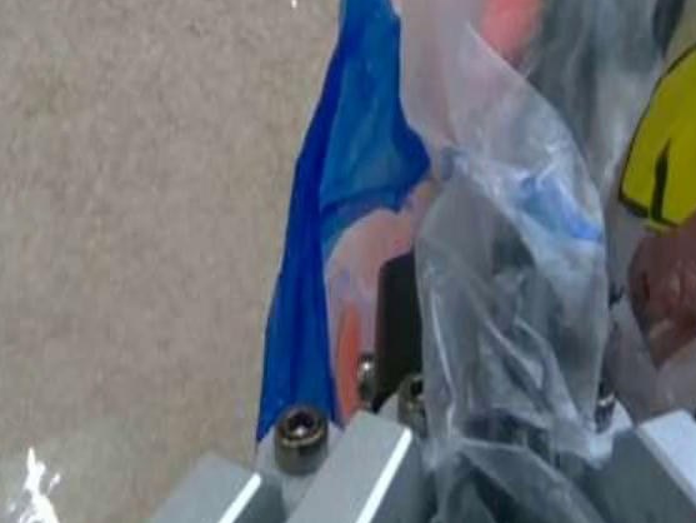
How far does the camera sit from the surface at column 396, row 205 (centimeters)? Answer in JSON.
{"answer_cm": 13.4}
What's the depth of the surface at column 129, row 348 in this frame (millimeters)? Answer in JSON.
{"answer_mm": 404}
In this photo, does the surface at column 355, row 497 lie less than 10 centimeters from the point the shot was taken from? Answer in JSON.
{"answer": true}
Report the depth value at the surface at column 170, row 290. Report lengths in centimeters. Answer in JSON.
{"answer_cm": 41.6}
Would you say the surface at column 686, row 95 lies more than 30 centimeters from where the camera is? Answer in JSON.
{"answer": false}
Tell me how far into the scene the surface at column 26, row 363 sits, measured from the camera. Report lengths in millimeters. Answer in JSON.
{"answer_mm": 391}
